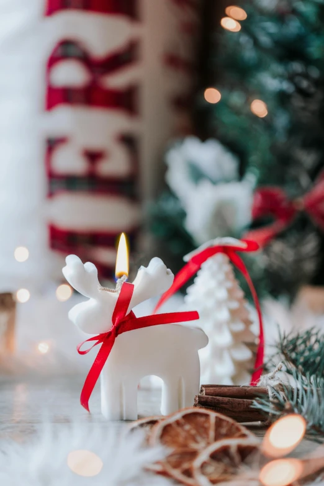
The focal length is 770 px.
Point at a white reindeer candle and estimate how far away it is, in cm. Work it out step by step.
Pixel: (135, 339)
Edges: (75, 256), (171, 412)
Apparent size = sqrt((171 - 75)^2 + (412 - 256)^2) = 183 px
True size: about 10.4 cm
Distance = focal length * true size / apparent size = 770 * 10.4 / 183 = 43.8 cm
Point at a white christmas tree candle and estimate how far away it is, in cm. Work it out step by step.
Pixel: (222, 323)
Edges: (212, 256), (232, 384)
Apparent size = sqrt((232 - 212)^2 + (384 - 256)^2) = 130 px
True size: about 8.4 cm
Distance = focal length * true size / apparent size = 770 * 8.4 / 130 = 49.8 cm
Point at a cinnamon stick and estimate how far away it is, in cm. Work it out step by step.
Pixel: (230, 407)
Edges: (195, 398), (265, 418)
Apparent size = sqrt((265 - 195)^2 + (418 - 398)^2) = 73 px
True size: about 4.1 cm
Distance = focal length * true size / apparent size = 770 * 4.1 / 73 = 43.2 cm
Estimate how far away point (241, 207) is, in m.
0.633
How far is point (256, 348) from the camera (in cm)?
50.2
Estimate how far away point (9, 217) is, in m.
0.717
